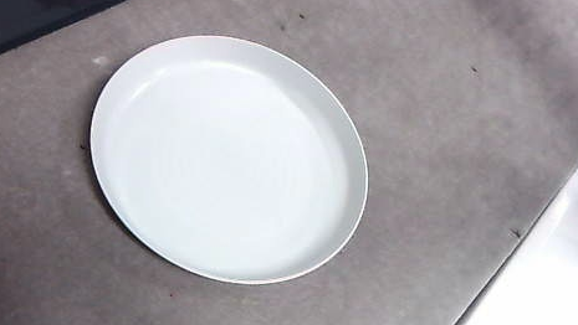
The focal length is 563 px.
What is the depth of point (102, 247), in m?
0.338
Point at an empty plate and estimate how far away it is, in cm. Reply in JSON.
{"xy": [228, 155], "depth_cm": 38.9}
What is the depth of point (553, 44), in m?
0.574
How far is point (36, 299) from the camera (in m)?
0.314
